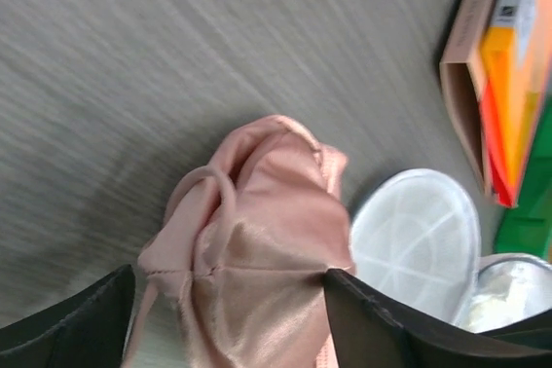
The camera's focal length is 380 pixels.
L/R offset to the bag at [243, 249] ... 0.4 cm right
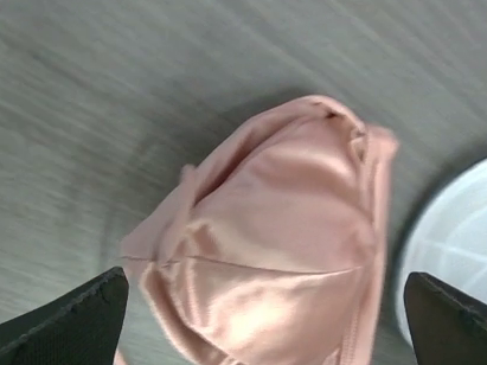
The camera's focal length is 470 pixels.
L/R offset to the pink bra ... 0.5 cm left
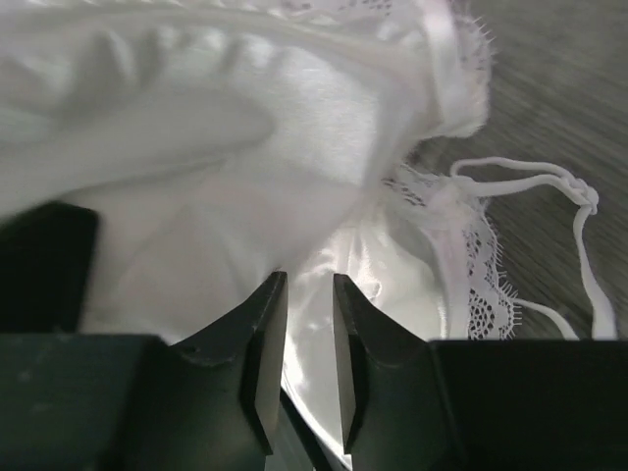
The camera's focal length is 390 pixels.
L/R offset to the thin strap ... 9.2 cm right
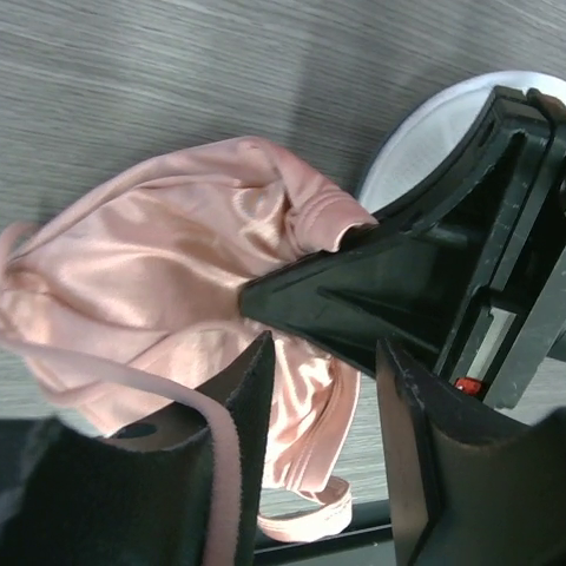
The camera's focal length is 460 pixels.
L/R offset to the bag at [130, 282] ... 7.1 cm left
